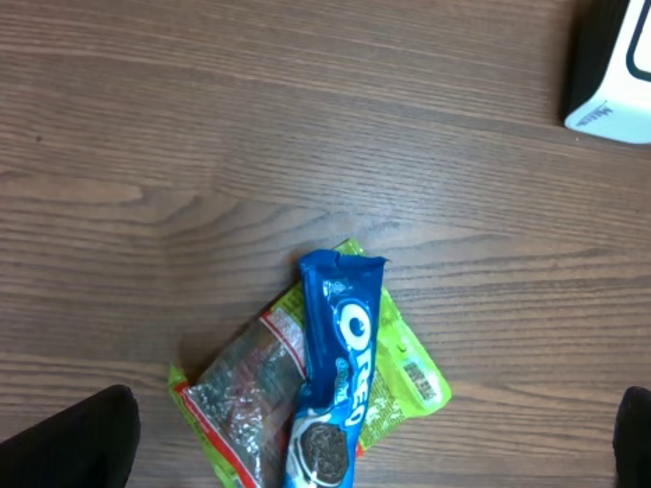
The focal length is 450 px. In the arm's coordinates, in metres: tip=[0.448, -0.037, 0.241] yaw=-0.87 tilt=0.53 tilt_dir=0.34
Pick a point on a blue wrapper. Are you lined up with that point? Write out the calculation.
Blue wrapper: pixel (342, 278)
Spot straight below the gripper: (306, 315)
Error right in the picture ≈ 0.021 m
Error up in the picture ≈ 0.024 m
Picture right, in the arm's axes = (cos(yaw), sin(yaw)) = (cos(-0.87), sin(-0.87)) = (0.645, -0.764)
Picture up, in the arm's axes = (-sin(yaw), cos(yaw)) = (0.764, 0.645)
Move = error right × picture right + error up × picture up = 0.021 × (0.645, -0.764) + 0.024 × (0.764, 0.645) = (0.032, -0.001) m
New position = tip + move = (0.448, -0.037) + (0.032, -0.001) = (0.480, -0.038) m
Length of the move = √(0.032² + (-0.001)²) = 0.032 m
Lined up (within 0.02 m)? 0.032 ≥ 0.02, so no
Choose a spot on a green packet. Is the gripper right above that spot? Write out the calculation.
Green packet: pixel (236, 406)
Spot straight below the gripper: (306, 315)
Error right in the picture ≈ -0.044 m
Error up in the picture ≈ -0.060 m
Picture right, in the arm's axes = (cos(yaw), sin(yaw)) = (cos(-0.87), sin(-0.87)) = (0.645, -0.764)
Picture up, in the arm's axes = (-sin(yaw), cos(yaw)) = (0.764, 0.645)
Move = error right × picture right + error up × picture up = -0.044 × (0.645, -0.764) + (-0.060) × (0.764, 0.645) = (-0.074, -0.005) m
New position = tip + move = (0.448, -0.037) + (-0.074, -0.005) = (0.374, -0.042) m
Length of the move = √((-0.074)² + (-0.005)²) = 0.074 m
Lined up (within 0.02 m)? 0.074 ≥ 0.02, so no
